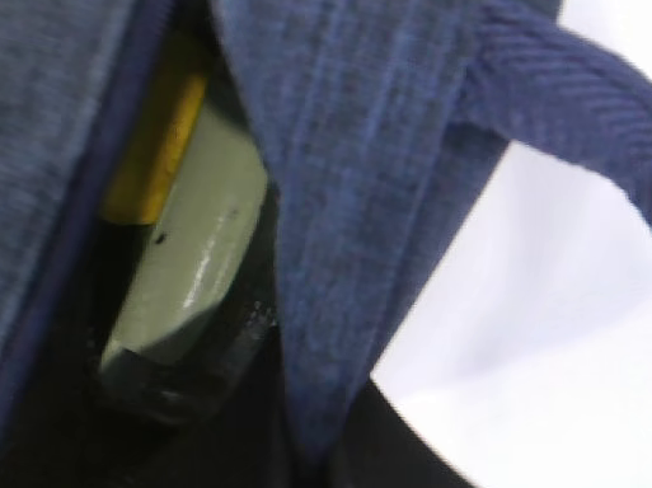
Q1. I want the one farther from the camera, the spot at pixel 619,464 or the spot at pixel 342,463.
A) the spot at pixel 342,463 B) the spot at pixel 619,464
A1. B

Q2. quick check: the spot at pixel 582,244 or the spot at pixel 219,431 closer to cam?
A) the spot at pixel 582,244 B) the spot at pixel 219,431
A2. B

Q3. Tell me the distance from the viewpoint to the spot at pixel 498,345.
A) 21 cm B) 31 cm
A3. B

Q4. Estimate how far from the lens the spot at pixel 620,470 is.
A) 32 cm B) 3 cm C) 7 cm D) 15 cm
A4. A

Q5. In three-dimensional space, how far apart are the spot at pixel 515,223 and the spot at pixel 219,431?
A) 37 cm B) 17 cm C) 12 cm D) 26 cm
A5. D

Q6. In this picture, how far from the camera is the spot at pixel 515,223?
A) 15 cm B) 64 cm C) 31 cm
A6. C

Q7. In the actual world, the spot at pixel 582,244 is how far from the spot at pixel 498,345?
A) 6 cm B) 10 cm C) 3 cm D) 4 cm
A7. A

